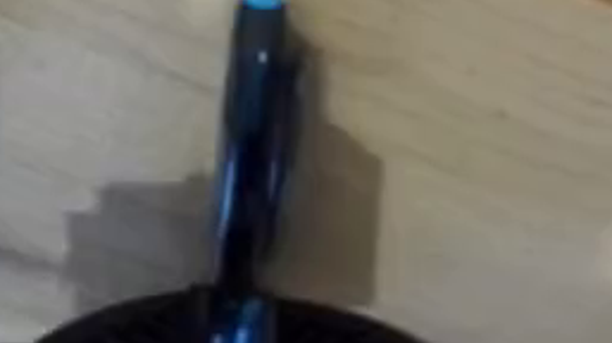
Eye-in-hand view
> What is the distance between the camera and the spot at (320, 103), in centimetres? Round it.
It's about 19 centimetres away.
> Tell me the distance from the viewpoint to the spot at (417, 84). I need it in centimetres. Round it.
The spot at (417, 84) sits about 19 centimetres away.
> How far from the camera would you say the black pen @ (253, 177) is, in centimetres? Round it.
19 centimetres from the camera.
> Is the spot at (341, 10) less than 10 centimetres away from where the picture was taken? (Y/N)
N.
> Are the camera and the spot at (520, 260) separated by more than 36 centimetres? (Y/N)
N.
